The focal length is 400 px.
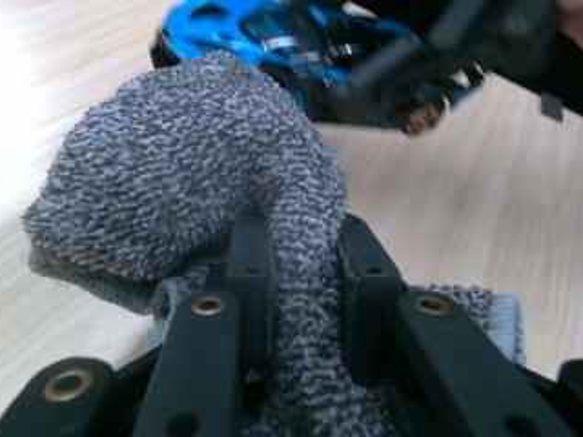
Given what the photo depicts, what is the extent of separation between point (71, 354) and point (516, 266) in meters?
0.256

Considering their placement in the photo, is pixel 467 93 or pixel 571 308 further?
pixel 571 308

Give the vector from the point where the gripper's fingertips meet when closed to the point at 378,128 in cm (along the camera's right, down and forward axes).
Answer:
(3.9, -4.8, 6.9)

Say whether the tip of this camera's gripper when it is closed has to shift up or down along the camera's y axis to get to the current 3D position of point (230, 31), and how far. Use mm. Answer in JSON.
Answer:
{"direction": "up", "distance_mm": 82}

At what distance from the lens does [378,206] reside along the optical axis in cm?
25.9

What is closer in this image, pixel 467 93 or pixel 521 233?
pixel 467 93

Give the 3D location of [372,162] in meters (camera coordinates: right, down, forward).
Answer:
(0.056, -0.039, 0.286)

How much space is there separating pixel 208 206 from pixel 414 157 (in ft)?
0.798

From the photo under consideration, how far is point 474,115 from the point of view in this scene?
0.371m

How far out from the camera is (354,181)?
0.268 metres

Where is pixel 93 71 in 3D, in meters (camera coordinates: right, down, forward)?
(-0.137, -0.102, 0.262)

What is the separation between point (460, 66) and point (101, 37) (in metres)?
0.261

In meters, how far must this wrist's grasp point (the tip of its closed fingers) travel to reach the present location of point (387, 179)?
0.180

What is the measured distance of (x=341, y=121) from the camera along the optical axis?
17.0 centimetres

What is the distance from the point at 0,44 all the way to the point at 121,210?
0.847 ft

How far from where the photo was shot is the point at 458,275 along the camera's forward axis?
0.241 meters

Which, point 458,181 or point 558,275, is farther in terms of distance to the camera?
point 458,181

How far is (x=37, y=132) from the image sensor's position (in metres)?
0.216

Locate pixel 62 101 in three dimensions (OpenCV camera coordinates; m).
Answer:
(-0.144, -0.074, 0.237)

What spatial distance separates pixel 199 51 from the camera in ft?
0.477

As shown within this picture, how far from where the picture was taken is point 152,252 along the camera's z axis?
0.091m

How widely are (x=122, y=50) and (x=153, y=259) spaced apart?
0.255 m

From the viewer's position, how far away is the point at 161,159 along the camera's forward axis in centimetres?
8.9

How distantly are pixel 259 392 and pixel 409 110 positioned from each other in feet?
0.496

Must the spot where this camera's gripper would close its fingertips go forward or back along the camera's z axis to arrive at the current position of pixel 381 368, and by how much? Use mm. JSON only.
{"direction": "back", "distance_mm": 42}

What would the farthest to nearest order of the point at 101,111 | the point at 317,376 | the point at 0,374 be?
1. the point at 0,374
2. the point at 101,111
3. the point at 317,376

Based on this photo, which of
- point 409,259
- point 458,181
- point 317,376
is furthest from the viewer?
point 458,181
